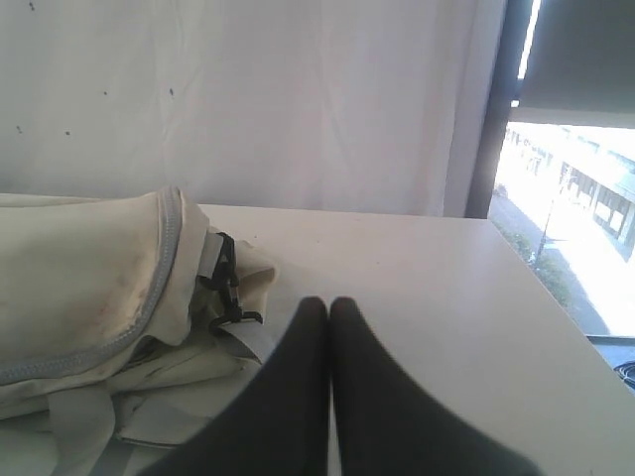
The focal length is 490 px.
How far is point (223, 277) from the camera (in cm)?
40.8
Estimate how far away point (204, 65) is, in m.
0.709
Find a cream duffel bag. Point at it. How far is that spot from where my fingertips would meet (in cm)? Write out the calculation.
Where the fingertips would meet: pixel (322, 354), depth ~ 12.0 cm
Cream duffel bag: pixel (129, 301), depth ~ 36.7 cm
Forward = object depth - fingertip depth = 36.7 - 12.0 = 24.7 cm
Right of the fingertips ~ -14.1 cm
Down from the fingertips ~ 3.0 cm
Straight-line distance = sqrt(forward**2 + right**2 + down**2) = sqrt(24.7**2 + (-14.1)**2 + 3.0**2) = 28.6 cm
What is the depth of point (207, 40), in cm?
69.4
